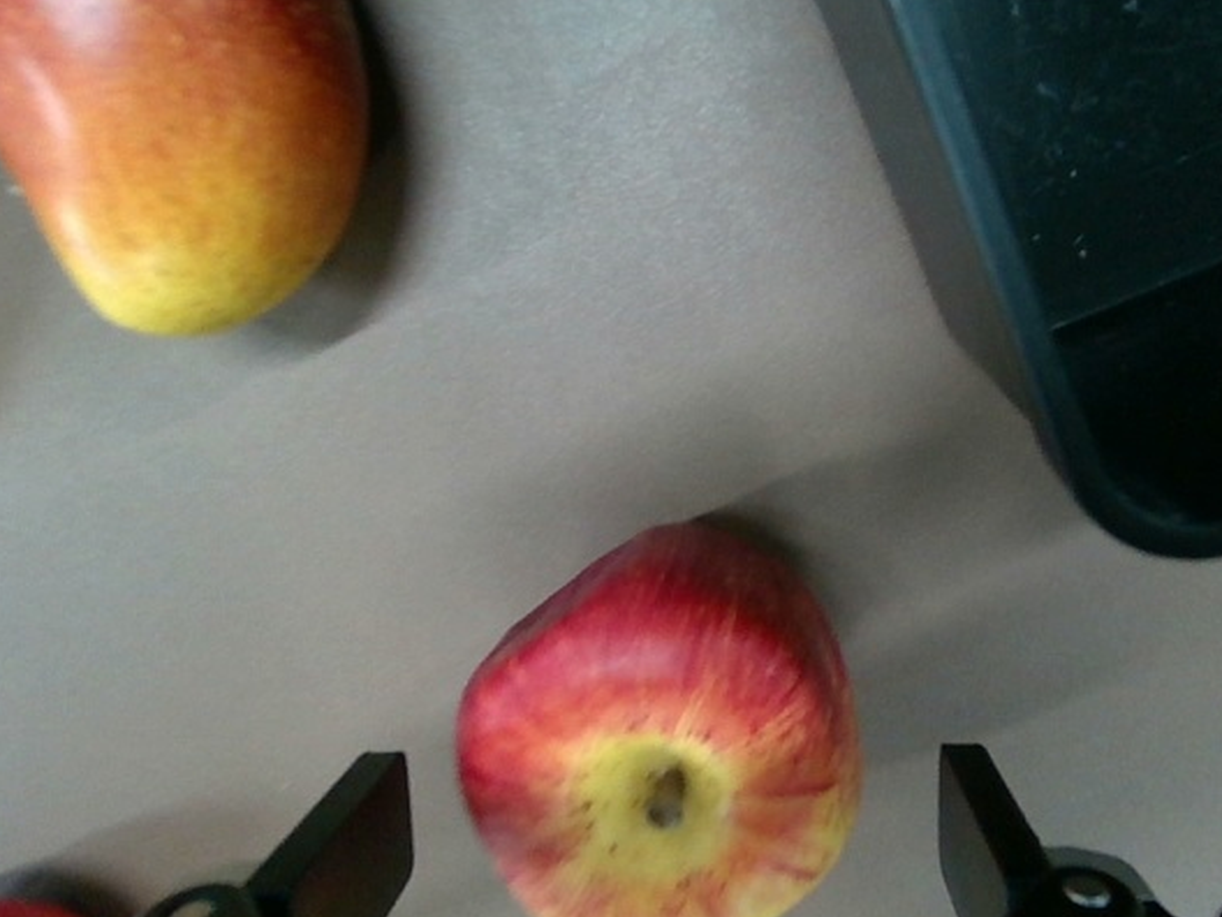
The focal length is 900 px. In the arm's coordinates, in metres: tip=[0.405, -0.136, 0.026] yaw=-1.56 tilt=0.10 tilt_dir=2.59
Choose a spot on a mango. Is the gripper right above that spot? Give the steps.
Mango: pixel (174, 86)
Going straight down, the gripper lands at: (679, 768)
Error right in the image ≈ -0.073 m
Error up in the image ≈ 0.120 m
Image right, in the arm's axes = (cos(yaw), sin(yaw)) = (cos(-1.56), sin(-1.56)) = (0.011, -1.000)
Image up, in the arm's axes = (-sin(yaw), cos(yaw)) = (1.000, 0.011)
Move = error right · image right + error up · image up = -0.073 · (0.011, -1.000) + 0.120 · (1.000, 0.011) = (0.119, 0.074) m
New position = tip + move = (0.405, -0.136) + (0.119, 0.074) = (0.524, -0.062) m
Distance to move = √(0.119² + 0.074²) = 0.140 m
Lined up (within 0.02 m)? 0.140 ≥ 0.02, so no
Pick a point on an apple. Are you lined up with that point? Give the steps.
Apple: pixel (658, 779)
Going straight down, the gripper lands at: (679, 768)
Error right in the image ≈ 0.000 m
Error up in the image ≈ 0.012 m
Image right, in the arm's axes = (cos(yaw), sin(yaw)) = (cos(-1.56), sin(-1.56)) = (0.011, -1.000)
Image up, in the arm's axes = (-sin(yaw), cos(yaw)) = (1.000, 0.011)
Move = error right · image right + error up · image up = 0.000 · (0.011, -1.000) + 0.012 · (1.000, 0.011) = (0.012, 0.000) m
New position = tip + move = (0.405, -0.136) + (0.012, 0.000) = (0.417, -0.136) m
Distance to move = √(0.012² + 0.000²) = 0.012 m
Lined up (within 0.02 m)? 0.012 < 0.02, so yes
